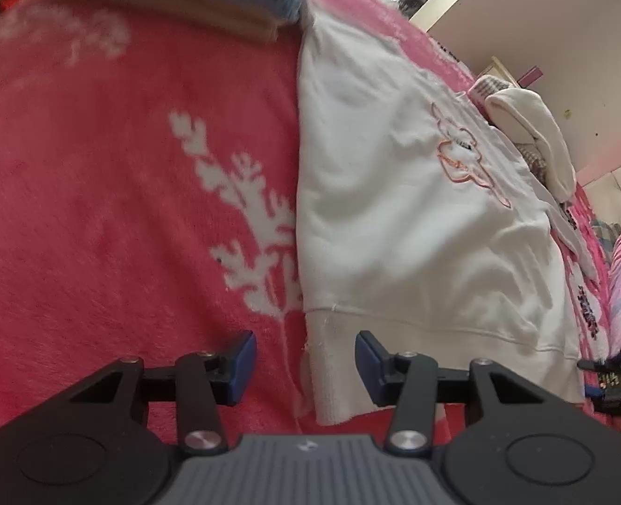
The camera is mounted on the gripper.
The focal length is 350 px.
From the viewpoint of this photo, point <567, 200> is 76.6 cm away.
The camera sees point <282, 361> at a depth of 17.4 cm.
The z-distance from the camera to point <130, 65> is 20.8 cm.
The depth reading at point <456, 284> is 28.4 cm.
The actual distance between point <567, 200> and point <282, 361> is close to 95.9 cm.
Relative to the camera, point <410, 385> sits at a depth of 8.2 cm.
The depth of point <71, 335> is 12.1 cm.
